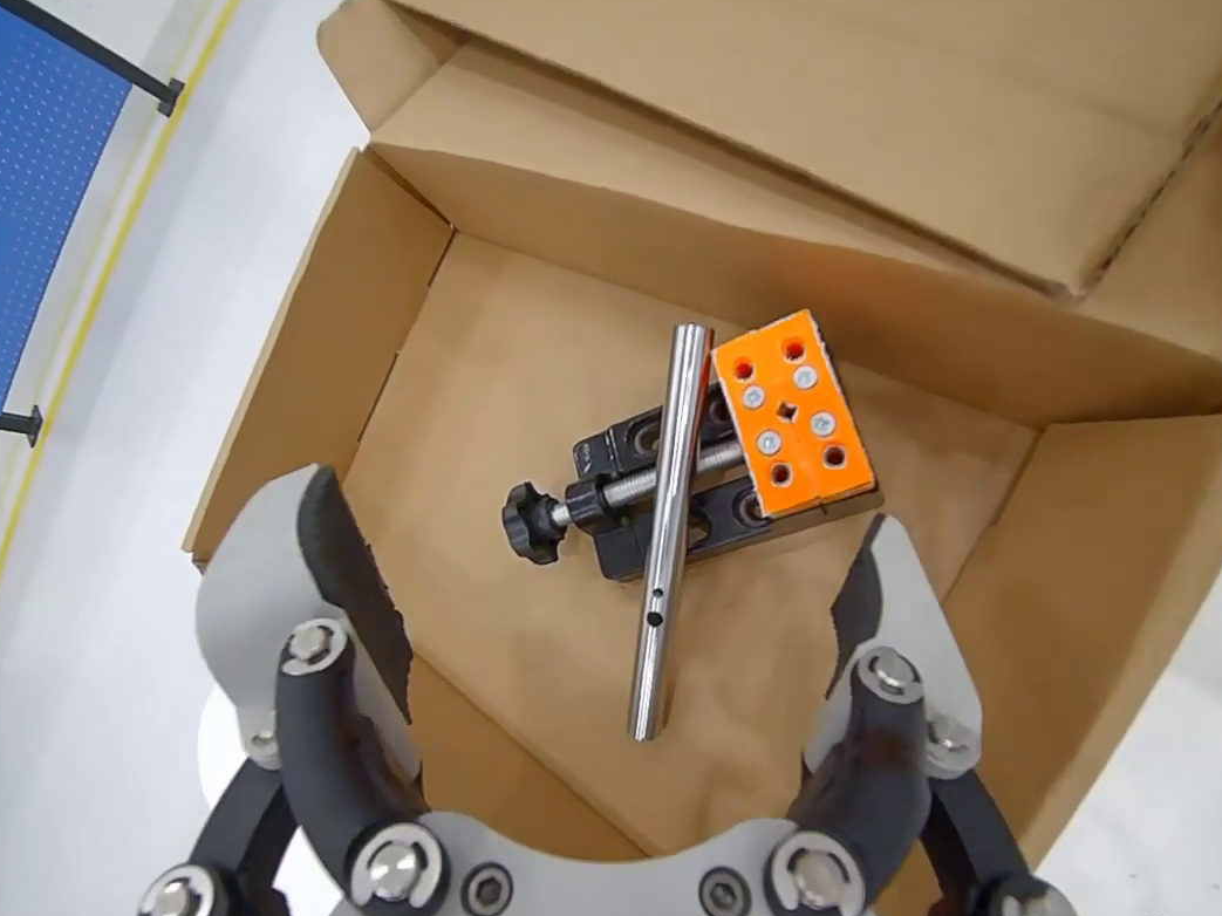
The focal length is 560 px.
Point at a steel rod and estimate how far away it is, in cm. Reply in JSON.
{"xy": [667, 528], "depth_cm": 18.8}
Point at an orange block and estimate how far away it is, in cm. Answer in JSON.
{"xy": [796, 411], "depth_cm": 16.0}
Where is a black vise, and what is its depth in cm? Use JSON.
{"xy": [608, 548], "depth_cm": 21.5}
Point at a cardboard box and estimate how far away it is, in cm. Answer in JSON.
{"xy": [432, 340], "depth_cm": 29.3}
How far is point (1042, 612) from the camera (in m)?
0.136
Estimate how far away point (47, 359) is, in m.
2.008
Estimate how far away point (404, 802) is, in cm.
6.8
